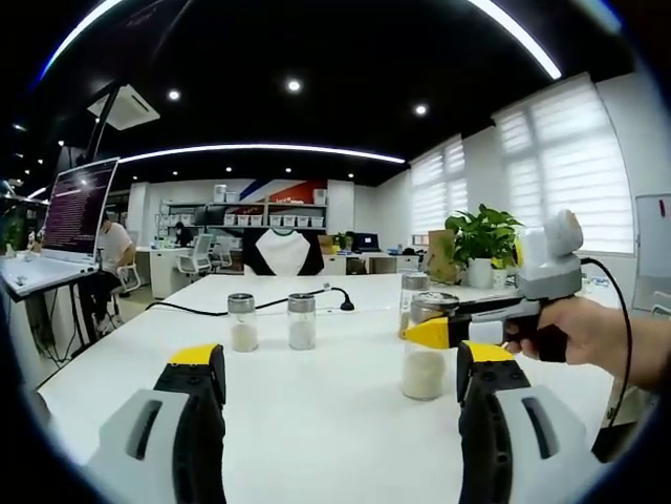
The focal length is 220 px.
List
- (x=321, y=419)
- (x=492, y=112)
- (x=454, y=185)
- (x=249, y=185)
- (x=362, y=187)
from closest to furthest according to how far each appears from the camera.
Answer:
(x=321, y=419) < (x=492, y=112) < (x=454, y=185) < (x=249, y=185) < (x=362, y=187)

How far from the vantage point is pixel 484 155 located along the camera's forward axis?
2290 millimetres

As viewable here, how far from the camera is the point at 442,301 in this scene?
0.667ft

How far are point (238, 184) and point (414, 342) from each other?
5.639m

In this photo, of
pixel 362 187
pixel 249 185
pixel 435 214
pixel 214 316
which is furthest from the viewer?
pixel 362 187

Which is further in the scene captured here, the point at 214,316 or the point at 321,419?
the point at 214,316

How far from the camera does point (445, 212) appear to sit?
3.259m

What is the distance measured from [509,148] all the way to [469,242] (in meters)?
2.160

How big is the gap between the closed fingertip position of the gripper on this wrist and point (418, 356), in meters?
0.125

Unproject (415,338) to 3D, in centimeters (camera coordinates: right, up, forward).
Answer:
(6.9, -8.5, 19.0)

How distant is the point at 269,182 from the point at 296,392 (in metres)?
5.447

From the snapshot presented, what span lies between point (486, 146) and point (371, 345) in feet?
9.964

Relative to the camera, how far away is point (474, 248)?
2.633 ft

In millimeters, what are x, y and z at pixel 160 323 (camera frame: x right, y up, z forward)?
(-385, -157, 326)

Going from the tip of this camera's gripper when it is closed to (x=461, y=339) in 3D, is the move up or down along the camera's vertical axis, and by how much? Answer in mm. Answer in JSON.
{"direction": "down", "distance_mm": 28}

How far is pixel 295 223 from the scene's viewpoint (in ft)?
16.178

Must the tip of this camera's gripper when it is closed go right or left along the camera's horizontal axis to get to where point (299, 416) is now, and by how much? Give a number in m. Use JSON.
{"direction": "left", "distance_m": 0.042}

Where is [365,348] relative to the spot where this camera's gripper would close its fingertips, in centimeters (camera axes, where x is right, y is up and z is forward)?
(4.0, -11.6, 22.0)

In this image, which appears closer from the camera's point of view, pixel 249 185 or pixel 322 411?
pixel 322 411

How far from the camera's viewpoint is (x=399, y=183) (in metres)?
4.661

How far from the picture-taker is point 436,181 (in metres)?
3.423

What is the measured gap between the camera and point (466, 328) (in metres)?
0.159

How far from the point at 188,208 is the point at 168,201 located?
71.2 centimetres

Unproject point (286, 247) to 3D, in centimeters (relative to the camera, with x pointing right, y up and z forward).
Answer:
(-31.7, 1.1, 121.3)

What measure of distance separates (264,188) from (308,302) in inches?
207.94

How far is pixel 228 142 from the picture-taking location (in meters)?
3.437

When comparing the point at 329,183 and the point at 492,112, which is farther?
the point at 329,183
